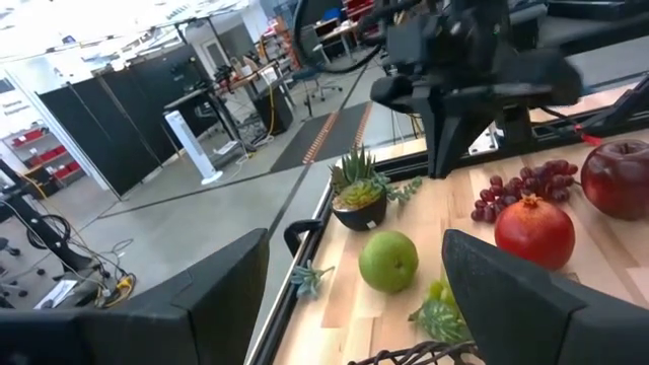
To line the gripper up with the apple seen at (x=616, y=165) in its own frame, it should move 31.6 cm to the right and 4.9 cm down.
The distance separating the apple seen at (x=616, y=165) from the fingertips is 41.0 cm.
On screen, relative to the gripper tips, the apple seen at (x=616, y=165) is higher.
